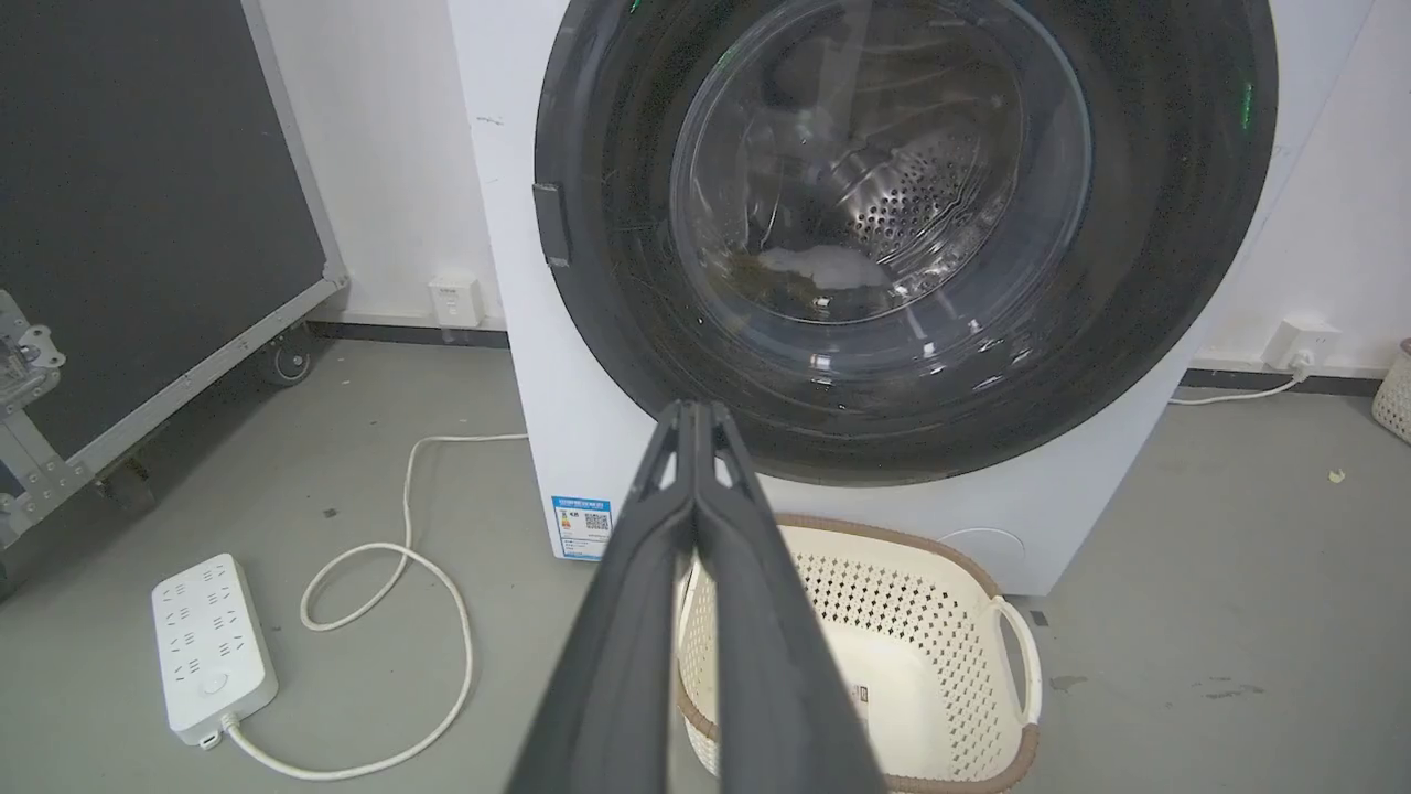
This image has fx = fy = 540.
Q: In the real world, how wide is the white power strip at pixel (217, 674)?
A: Approximately 0.109 m.
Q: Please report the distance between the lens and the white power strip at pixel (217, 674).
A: It's roughly 0.562 m from the lens.
